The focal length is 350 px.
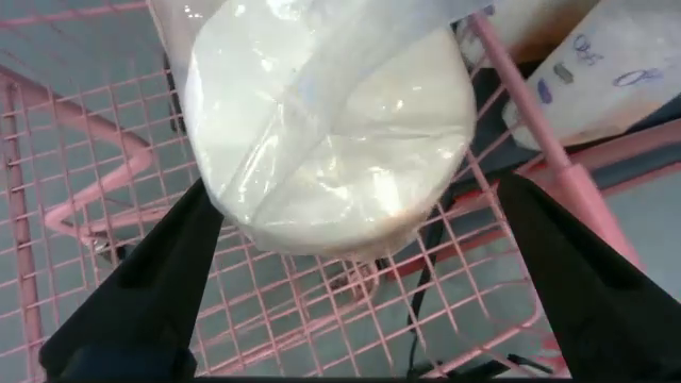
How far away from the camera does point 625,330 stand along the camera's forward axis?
69 mm

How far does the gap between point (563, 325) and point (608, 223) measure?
0.310 feet

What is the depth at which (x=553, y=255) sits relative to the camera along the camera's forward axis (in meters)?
0.091

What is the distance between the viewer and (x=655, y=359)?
0.065 m

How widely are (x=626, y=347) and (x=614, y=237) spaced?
108 millimetres

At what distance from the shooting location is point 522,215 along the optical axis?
0.108m

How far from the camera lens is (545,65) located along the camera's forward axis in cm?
32.6

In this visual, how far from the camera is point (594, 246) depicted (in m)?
0.089

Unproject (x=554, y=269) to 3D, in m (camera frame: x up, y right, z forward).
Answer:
(-0.019, 0.056, 0.091)

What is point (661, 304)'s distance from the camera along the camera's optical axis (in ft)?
0.241

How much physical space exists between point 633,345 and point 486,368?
2.209 feet

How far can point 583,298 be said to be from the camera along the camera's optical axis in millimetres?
81

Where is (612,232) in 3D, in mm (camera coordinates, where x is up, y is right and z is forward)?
(-15, 121, 154)

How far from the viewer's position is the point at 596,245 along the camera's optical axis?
0.089 m

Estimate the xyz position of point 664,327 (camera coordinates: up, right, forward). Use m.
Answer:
(-0.025, 0.064, 0.069)
